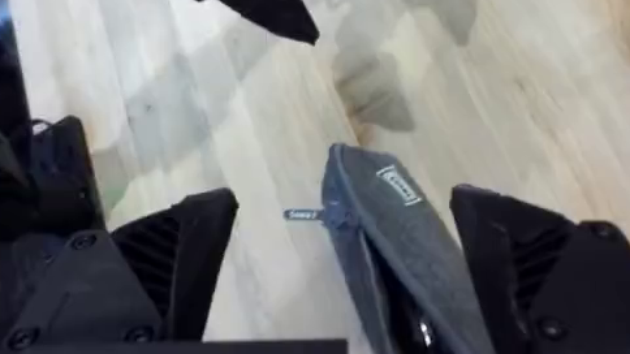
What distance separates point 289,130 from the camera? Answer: 458 mm
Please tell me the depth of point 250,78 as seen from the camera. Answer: 484 mm
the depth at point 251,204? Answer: 460 mm
